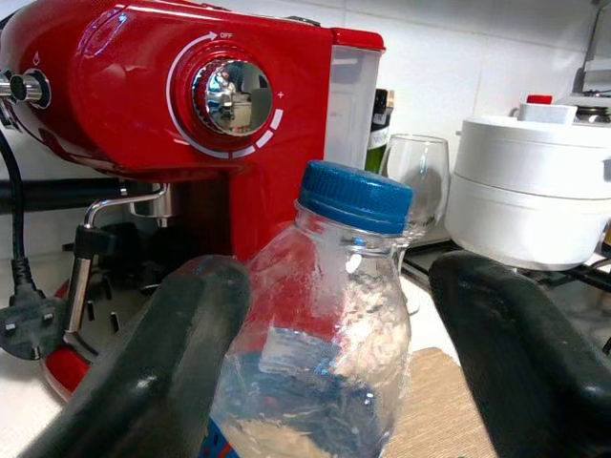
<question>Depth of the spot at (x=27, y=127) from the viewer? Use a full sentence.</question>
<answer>The spot at (x=27, y=127) has a depth from the camera of 8.9 in.</answer>
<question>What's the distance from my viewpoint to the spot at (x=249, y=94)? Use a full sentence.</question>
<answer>Measured from the camera, the spot at (x=249, y=94) is 8.8 in away.</answer>
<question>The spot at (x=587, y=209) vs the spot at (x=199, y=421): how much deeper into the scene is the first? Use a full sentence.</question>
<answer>The range offset of the spot at (x=587, y=209) beyond the spot at (x=199, y=421) is 13.5 in.</answer>
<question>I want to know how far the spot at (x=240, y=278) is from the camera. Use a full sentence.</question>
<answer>As far as I can tell, the spot at (x=240, y=278) is 3.4 in from the camera.</answer>
